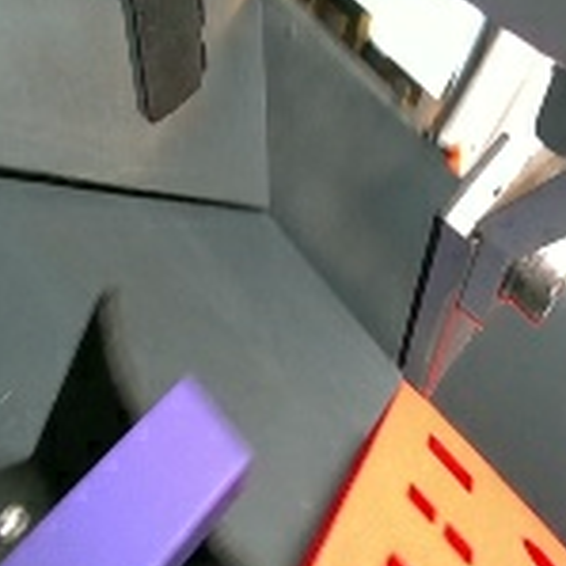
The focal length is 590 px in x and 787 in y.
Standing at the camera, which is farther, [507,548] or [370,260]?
[370,260]

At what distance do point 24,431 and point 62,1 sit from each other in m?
0.266

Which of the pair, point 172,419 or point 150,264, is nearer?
point 172,419

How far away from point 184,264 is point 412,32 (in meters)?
0.563

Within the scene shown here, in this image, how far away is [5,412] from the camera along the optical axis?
0.826 feet

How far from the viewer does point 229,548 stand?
0.635 feet

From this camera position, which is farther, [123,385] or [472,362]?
[472,362]

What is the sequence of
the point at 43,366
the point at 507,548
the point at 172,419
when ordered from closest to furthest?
the point at 172,419 < the point at 43,366 < the point at 507,548

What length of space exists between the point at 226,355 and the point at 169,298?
0.161 ft

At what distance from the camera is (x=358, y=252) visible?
0.626 meters

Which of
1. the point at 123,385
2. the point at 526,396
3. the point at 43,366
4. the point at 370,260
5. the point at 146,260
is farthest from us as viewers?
the point at 370,260

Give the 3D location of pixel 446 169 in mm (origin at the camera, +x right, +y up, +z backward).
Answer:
(165, 86, -611)

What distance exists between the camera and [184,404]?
191mm

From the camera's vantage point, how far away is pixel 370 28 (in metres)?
0.908

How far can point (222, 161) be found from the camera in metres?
0.587

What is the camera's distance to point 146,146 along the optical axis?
0.487 meters

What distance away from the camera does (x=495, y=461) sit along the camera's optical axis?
0.552 m

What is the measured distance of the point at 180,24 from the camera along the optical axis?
178 mm

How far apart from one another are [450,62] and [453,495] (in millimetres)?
609

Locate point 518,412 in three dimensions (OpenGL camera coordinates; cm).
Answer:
(21.7, -9.0, -55.2)

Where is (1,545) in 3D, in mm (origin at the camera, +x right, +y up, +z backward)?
(-100, -70, -202)

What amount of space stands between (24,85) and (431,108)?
57.5 centimetres

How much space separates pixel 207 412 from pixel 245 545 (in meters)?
0.121
